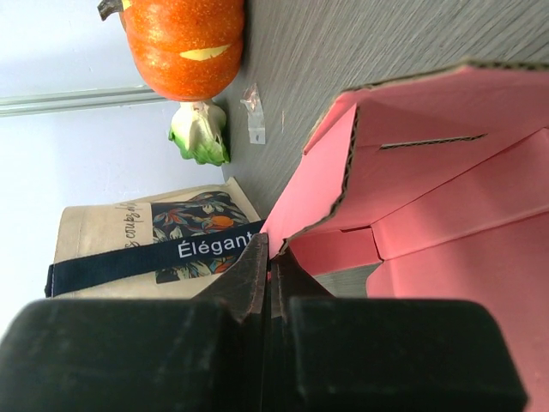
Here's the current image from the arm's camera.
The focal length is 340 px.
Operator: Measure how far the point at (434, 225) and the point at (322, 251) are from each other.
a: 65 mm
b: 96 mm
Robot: a: 65 mm
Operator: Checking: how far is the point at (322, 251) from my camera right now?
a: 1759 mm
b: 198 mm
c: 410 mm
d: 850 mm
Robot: b: 198 mm
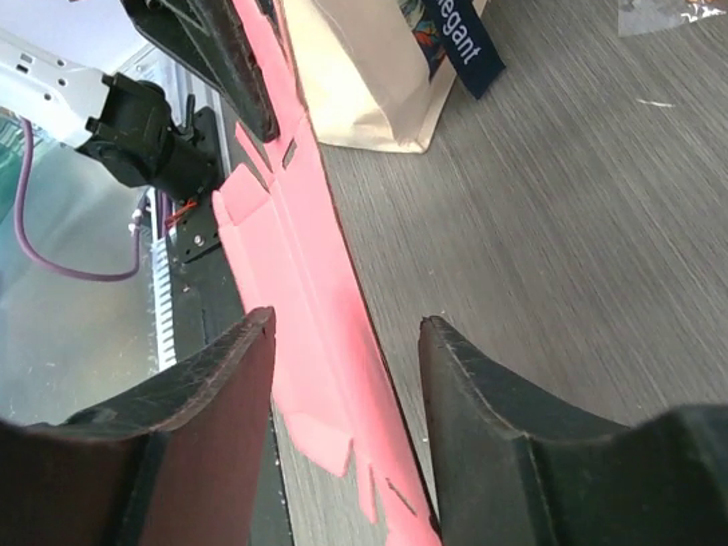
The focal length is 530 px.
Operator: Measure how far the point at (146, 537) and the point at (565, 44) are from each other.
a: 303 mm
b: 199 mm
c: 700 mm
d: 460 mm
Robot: d: 460 mm
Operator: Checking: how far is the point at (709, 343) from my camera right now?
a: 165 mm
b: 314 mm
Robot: b: 314 mm
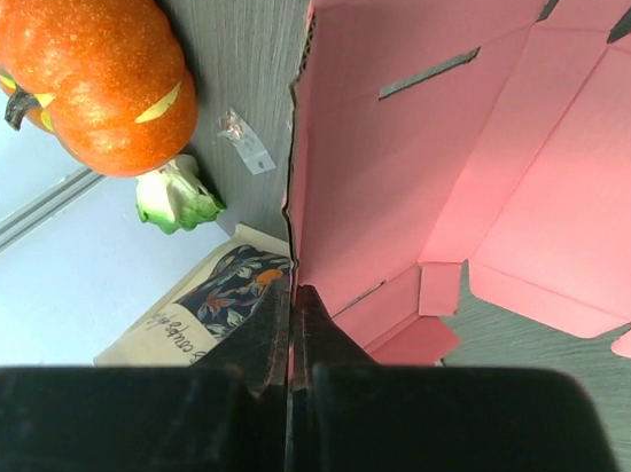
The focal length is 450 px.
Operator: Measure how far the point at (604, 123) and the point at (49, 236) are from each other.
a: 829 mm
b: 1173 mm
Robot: a: 829 mm
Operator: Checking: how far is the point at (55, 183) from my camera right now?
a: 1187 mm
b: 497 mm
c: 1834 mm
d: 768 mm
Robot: d: 768 mm
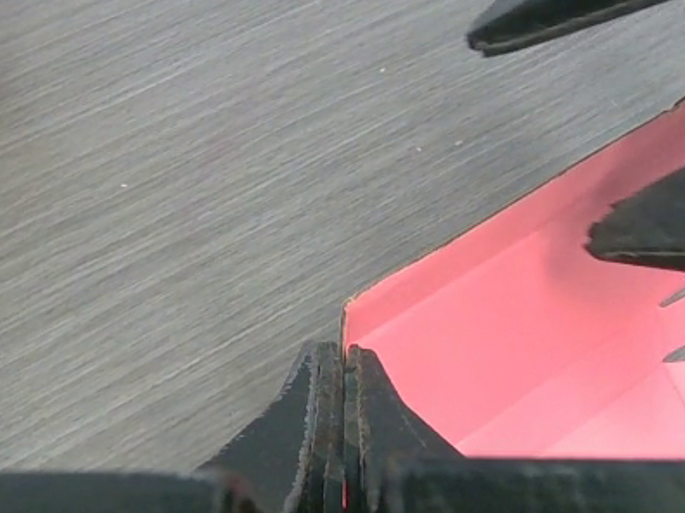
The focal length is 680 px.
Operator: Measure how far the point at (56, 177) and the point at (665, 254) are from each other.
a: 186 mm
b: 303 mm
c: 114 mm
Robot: b: 303 mm
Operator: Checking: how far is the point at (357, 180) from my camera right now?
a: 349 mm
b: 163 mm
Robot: a: 349 mm
